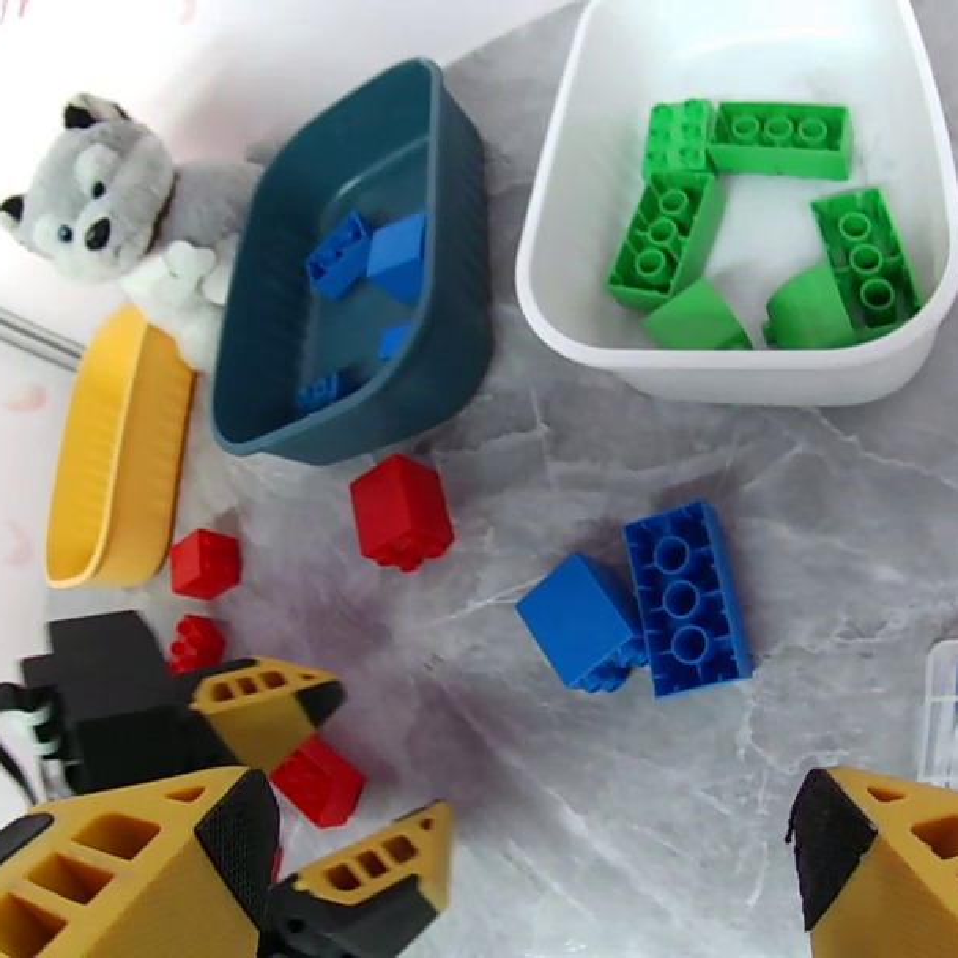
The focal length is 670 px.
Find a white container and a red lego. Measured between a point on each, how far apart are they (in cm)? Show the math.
White container: at (640, 54), depth ~ 29.6 cm
Red lego: at (396, 497), depth ~ 28.9 cm
Offset in the image plane ~ 26.3 cm
Depth offset = 29.6 - 28.9 = 0.7 cm
Total distance = sqrt(offset in the image plane**2 + depth offset**2) = sqrt(26.3**2 + 0.7**2) = 26.3 cm
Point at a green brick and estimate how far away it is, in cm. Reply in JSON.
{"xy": [802, 141], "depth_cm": 23.8}
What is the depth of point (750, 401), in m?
0.231
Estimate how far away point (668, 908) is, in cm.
21.0
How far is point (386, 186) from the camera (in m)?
0.411
